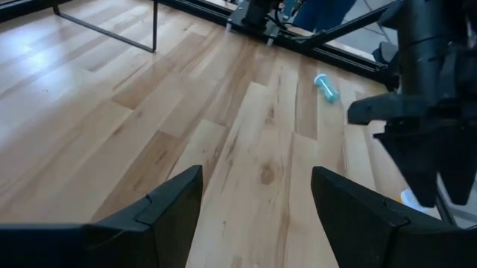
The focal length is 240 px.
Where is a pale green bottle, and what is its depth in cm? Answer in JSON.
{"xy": [326, 86], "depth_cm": 48.4}
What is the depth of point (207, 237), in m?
0.24
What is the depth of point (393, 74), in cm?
58.3
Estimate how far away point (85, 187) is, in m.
0.24
